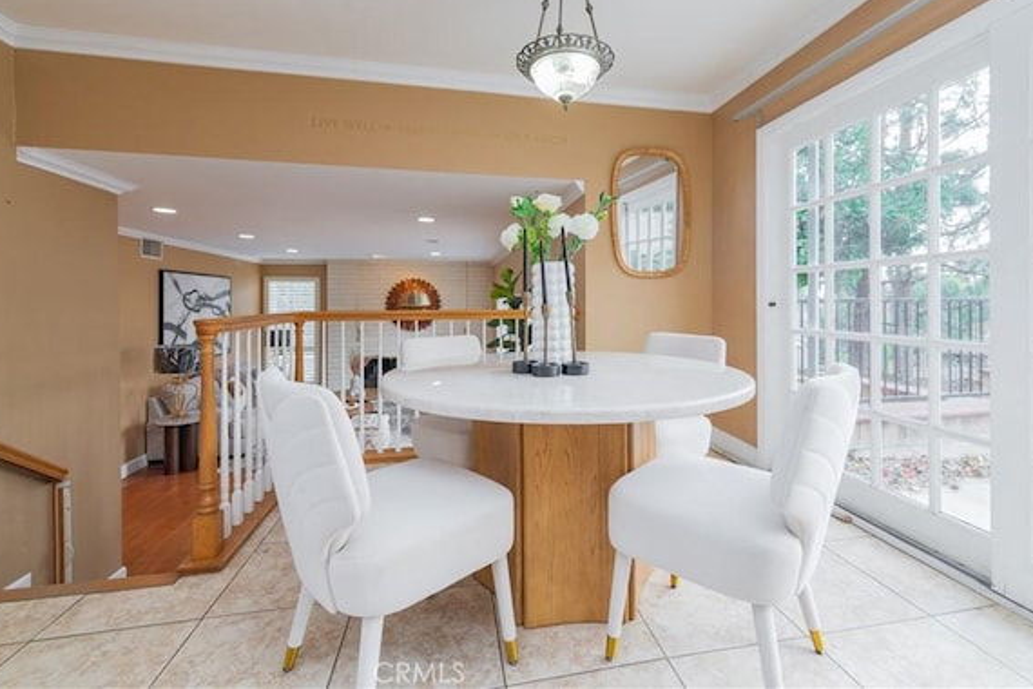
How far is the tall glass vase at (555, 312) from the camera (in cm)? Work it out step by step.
Endpoints: (551, 259), (551, 362)
Actual size ≈ 34.6 cm
Size in pixels = 362 - 259 = 103 px
Focal length ≈ 500 px
Depth = focal length · actual size / size in pixels = 500 · 34.6 / 103 = 168.0 cm
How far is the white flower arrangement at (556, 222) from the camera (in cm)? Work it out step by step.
Endpoints: (509, 204), (614, 204)
Actual size ≈ 33.9 cm
Size in pixels = 614 - 509 = 105 px
Depth = focal length · actual size / size in pixels = 500 · 33.9 / 105 = 161.4 cm
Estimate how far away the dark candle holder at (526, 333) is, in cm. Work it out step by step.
Endpoints: (530, 292), (517, 374)
Actual size ≈ 28.8 cm
Size in pixels = √((530 - 517)² + (374 - 292)²) = 83 px
Depth = focal length · actual size / size in pixels = 500 · 28.8 / 83 = 173.5 cm
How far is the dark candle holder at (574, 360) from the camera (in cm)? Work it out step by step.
Endpoints: (569, 286), (569, 375)
Actual size ≈ 29.6 cm
Size in pixels = 375 - 286 = 89 px
Depth = focal length · actual size / size in pixels = 500 · 29.6 / 89 = 166.3 cm
